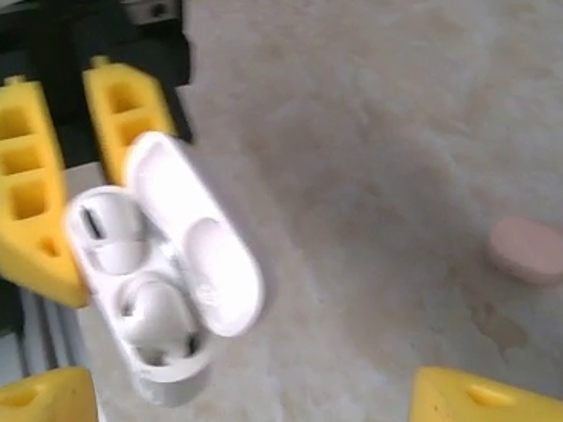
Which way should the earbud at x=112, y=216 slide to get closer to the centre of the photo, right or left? right
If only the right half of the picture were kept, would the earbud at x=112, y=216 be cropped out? yes
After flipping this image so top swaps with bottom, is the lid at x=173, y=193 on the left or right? left
